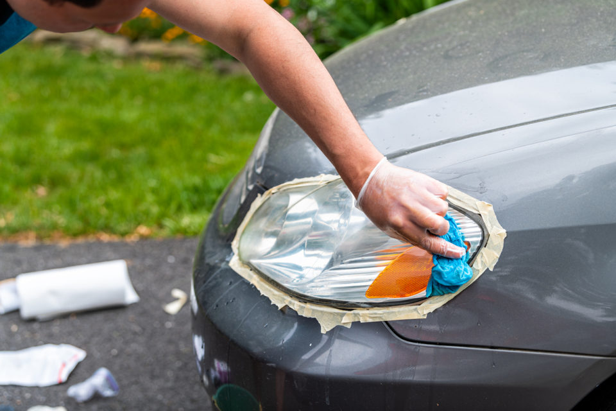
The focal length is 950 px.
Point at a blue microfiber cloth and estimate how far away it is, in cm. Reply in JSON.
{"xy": [449, 266], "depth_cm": 113.6}
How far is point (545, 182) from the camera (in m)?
1.140
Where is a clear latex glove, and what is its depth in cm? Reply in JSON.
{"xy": [409, 207], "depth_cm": 113.6}
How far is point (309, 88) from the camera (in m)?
1.218
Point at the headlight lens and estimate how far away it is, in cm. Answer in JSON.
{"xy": [338, 248], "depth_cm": 123.5}
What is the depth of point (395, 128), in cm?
131.3
